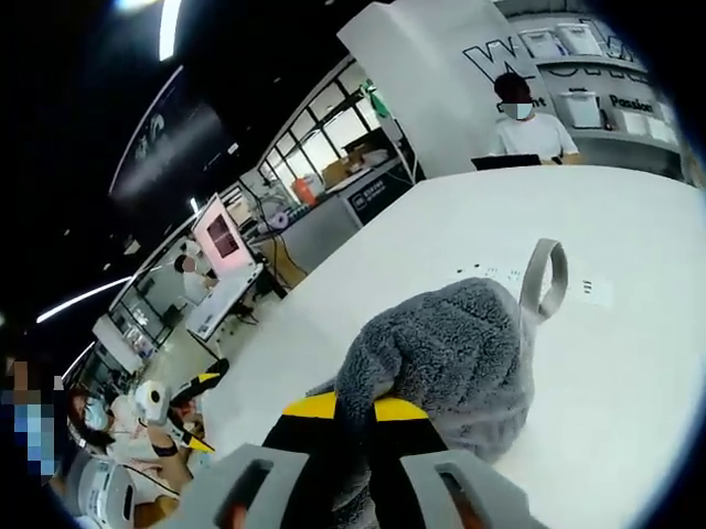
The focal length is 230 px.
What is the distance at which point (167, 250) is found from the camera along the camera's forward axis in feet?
14.571

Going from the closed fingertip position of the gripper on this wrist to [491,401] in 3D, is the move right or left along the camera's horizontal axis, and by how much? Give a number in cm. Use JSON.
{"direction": "right", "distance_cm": 5.5}

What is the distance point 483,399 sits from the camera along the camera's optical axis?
0.088 meters

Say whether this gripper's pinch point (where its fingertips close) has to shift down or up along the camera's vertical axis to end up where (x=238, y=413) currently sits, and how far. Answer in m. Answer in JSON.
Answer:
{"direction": "down", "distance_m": 0.217}

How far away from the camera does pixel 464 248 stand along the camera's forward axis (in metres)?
0.420

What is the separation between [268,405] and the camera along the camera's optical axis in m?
0.367

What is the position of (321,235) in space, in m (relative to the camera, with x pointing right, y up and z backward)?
(-0.299, 0.425, -2.022)

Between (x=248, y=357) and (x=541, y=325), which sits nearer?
(x=541, y=325)

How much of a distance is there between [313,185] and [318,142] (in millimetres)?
2278

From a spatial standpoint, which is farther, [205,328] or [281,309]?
[281,309]

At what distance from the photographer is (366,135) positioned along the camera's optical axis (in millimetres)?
2926

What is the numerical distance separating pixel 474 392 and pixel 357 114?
392.5cm

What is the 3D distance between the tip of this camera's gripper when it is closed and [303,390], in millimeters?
279

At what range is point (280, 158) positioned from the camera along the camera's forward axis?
4934 mm

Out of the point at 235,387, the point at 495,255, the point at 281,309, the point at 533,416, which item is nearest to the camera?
the point at 533,416

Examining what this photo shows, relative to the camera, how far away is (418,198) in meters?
0.768

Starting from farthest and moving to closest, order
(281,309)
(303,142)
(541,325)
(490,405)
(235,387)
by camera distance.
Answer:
1. (303,142)
2. (281,309)
3. (235,387)
4. (541,325)
5. (490,405)

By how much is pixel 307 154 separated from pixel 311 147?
287 mm

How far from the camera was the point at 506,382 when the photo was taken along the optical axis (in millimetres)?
86

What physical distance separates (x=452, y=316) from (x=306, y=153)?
527.9 centimetres

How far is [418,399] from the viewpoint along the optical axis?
0.305 ft

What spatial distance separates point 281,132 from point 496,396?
542.4 cm

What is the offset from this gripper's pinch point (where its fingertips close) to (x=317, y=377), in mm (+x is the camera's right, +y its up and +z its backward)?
(-76, -104, -239)

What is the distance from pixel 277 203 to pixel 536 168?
13.446 ft

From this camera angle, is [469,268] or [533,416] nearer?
[533,416]

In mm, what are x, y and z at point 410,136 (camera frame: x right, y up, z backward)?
(610, 1614, -2125)

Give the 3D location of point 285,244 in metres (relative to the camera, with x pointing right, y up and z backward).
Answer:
(-0.583, 0.324, -1.854)
